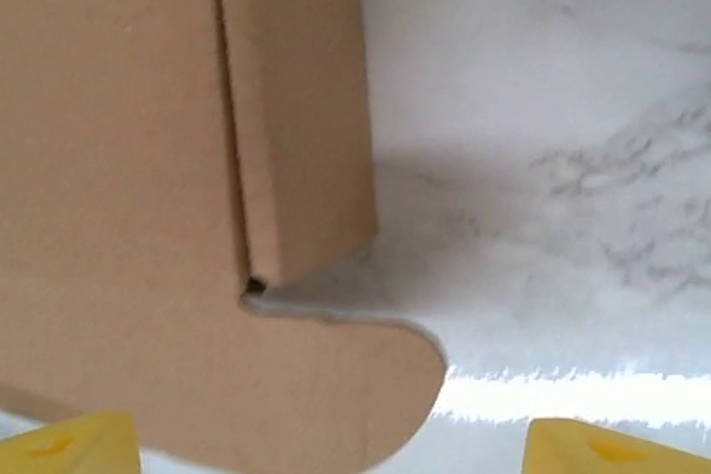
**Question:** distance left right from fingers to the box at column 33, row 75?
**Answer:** left: 0.080 metres

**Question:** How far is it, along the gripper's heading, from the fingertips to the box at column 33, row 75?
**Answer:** 0.106 metres

